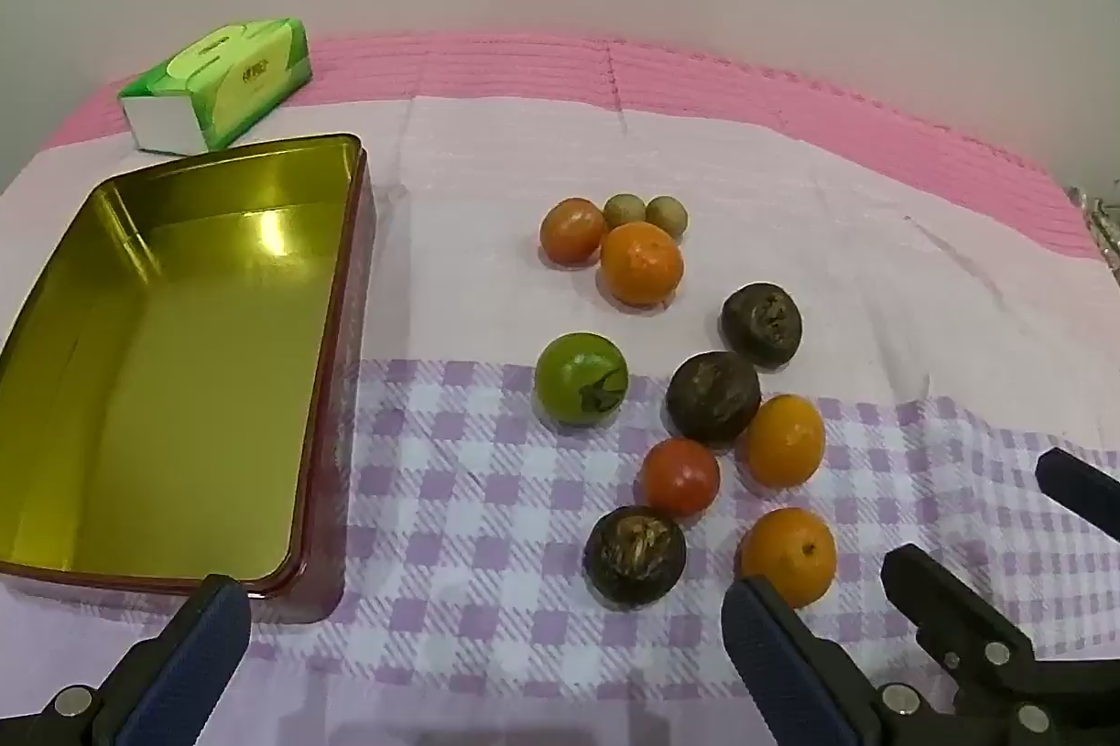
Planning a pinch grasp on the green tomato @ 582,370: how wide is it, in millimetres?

Just about 37 mm.

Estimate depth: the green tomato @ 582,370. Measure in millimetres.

Maybe 213 mm.

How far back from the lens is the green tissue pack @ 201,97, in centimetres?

That's 31 cm.

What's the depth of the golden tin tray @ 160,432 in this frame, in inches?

Roughly 9 in from the viewpoint.

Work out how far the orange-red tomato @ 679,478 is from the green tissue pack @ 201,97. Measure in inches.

It's about 15 in.

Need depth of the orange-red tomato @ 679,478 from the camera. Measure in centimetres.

20 cm from the camera.

